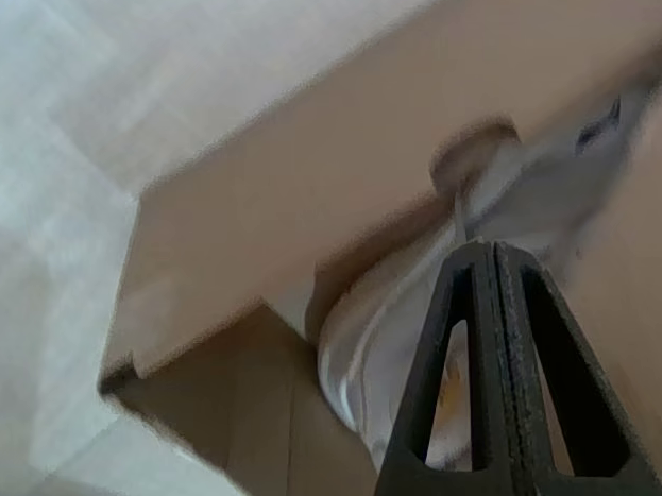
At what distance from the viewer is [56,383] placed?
1.249ft

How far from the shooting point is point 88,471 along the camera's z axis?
0.423m

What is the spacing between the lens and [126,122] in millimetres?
303

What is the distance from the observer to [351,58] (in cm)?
29.0

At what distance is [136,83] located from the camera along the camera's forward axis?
0.294m

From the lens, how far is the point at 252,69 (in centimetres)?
29.5

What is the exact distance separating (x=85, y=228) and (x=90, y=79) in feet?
0.233

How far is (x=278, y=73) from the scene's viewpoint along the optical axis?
29.7 centimetres

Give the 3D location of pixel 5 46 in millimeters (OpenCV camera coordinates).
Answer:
(-117, -73, 278)

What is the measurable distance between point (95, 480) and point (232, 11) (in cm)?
29.2

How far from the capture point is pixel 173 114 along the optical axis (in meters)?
0.303

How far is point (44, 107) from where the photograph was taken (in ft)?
0.966

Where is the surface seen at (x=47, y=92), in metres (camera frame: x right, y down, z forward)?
(-0.108, -0.059, 0.291)

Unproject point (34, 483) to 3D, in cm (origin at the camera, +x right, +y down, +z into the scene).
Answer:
(-16.9, 13.7, 41.7)
